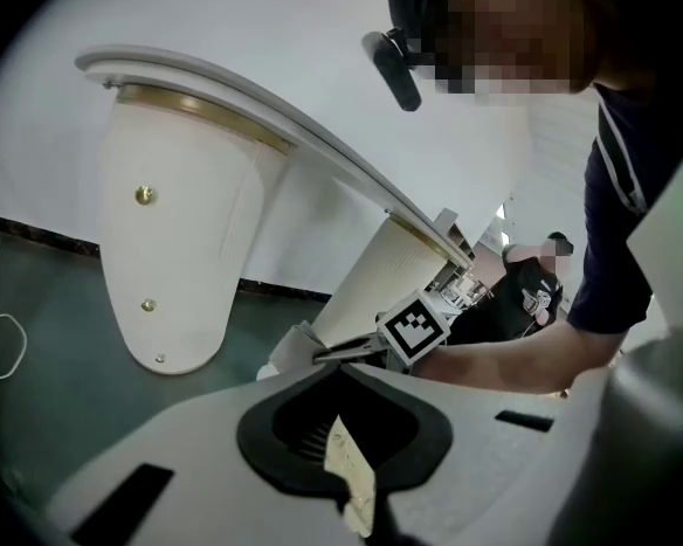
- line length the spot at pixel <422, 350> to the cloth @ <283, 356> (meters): 0.21
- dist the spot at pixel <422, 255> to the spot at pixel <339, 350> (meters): 0.42
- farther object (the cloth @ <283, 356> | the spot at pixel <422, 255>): spot at pixel <422, 255>
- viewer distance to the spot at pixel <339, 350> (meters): 0.26
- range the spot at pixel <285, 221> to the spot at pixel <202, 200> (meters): 0.58
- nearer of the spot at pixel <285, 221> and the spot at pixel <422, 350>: spot at pixel <422, 350>
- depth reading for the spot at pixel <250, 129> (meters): 0.21
